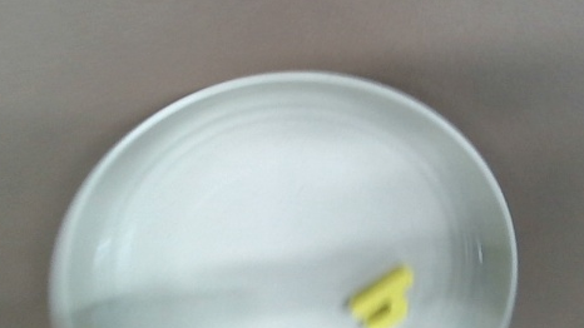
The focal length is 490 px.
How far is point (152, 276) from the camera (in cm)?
21.5
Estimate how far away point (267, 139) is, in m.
0.20
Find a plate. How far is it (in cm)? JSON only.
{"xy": [234, 220], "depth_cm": 21.4}
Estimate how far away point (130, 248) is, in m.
0.21
